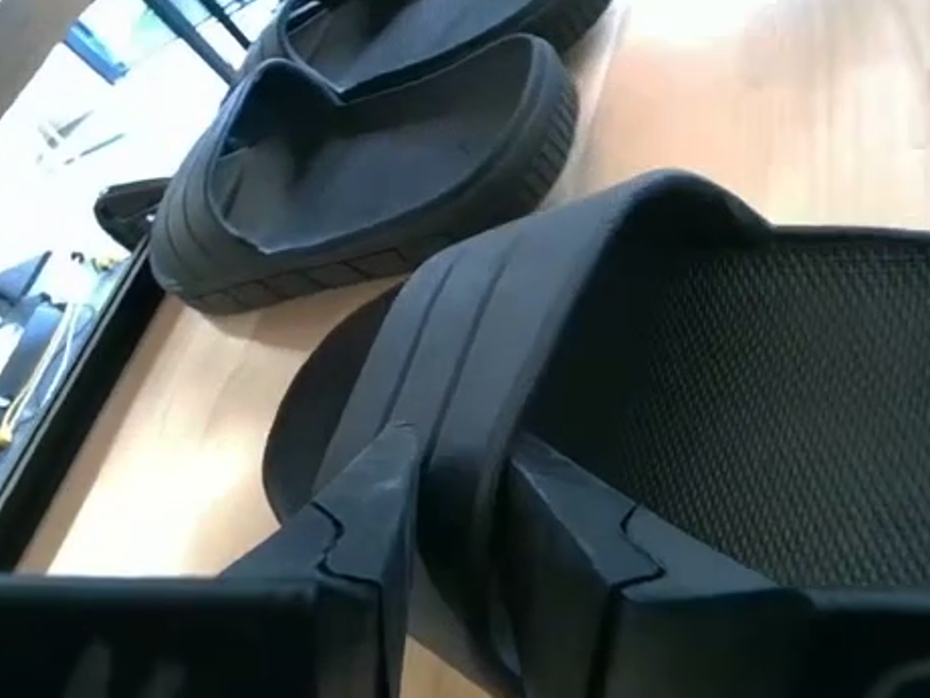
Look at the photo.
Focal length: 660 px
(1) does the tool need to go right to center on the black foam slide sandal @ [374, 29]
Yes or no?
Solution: No
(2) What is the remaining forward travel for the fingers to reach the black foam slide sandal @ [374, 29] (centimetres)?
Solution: Estimated 24.6 centimetres.
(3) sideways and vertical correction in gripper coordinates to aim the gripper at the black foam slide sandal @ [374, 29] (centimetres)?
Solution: Go 2.1 centimetres to the left and 8.9 centimetres up.
